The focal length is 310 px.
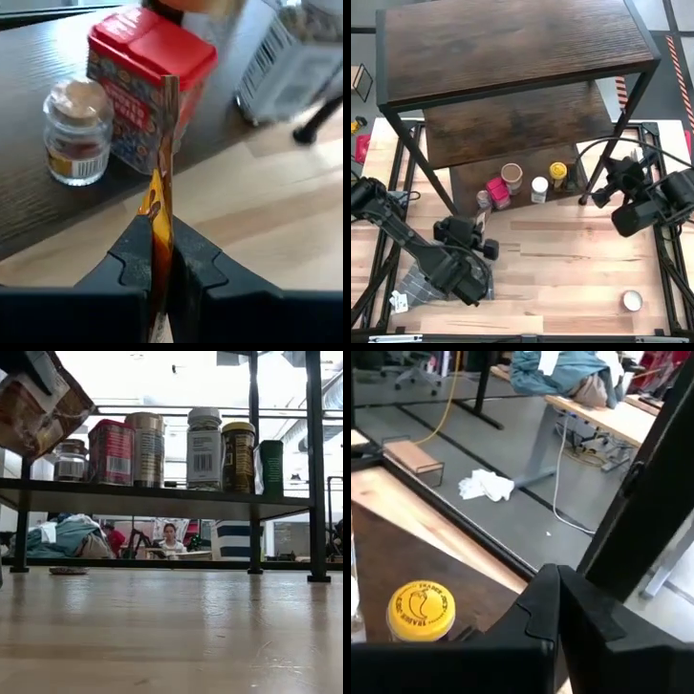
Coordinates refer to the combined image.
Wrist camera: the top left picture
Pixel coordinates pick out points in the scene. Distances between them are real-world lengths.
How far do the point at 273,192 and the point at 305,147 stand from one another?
3.94 inches

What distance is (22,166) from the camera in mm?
310

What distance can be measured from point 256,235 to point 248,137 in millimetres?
137

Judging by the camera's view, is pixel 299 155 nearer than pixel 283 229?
No

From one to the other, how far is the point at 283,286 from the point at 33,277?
0.775ft

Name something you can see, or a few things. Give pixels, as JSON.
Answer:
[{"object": "small glass jar", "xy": [76, 141]}, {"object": "red tin", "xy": [142, 81]}]

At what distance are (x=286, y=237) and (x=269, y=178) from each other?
0.245 ft

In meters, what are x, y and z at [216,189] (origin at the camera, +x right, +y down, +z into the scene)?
(0.049, 0.020, 0.362)

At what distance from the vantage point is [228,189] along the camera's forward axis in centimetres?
36.6

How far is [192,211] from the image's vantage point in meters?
0.337

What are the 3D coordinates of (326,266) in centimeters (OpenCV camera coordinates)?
(15.4, 9.6, 33.9)

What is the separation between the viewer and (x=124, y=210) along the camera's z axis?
12.49 inches

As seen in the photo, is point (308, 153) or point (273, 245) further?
point (308, 153)

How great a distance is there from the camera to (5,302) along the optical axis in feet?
0.106

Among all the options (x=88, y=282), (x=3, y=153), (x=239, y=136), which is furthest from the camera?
(x=239, y=136)

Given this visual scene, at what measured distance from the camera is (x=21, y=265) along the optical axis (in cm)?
25.9

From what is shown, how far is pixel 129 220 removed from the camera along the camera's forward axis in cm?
31.3

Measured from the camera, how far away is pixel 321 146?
1.462ft
